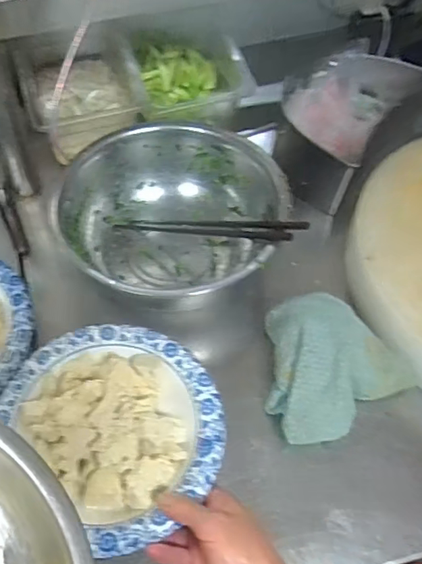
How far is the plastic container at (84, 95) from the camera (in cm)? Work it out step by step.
Opposite edges: (36, 43), (66, 165)
True size: about 18.5 cm
Apparent size = sqrt((66 - 36)^2 + (165 - 43)^2) = 126 px
Focal length: about 520 px
Depth = focal length * true size / apparent size = 520 * 18.5 / 126 = 76.3 cm
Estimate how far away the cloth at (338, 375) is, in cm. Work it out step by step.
Opposite edges: (323, 292), (323, 442)
True size: about 14.6 cm
Apparent size = 442 - 292 = 150 px
Depth = focal length * true size / apparent size = 520 * 14.6 / 150 = 50.6 cm
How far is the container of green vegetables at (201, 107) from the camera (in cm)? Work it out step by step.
Opposite edges: (122, 72), (254, 83)
True size: about 20.1 cm
Apparent size = sqrt((254 - 122)^2 + (83 - 72)^2) = 132 px
Depth = focal length * true size / apparent size = 520 * 20.1 / 132 = 79.2 cm
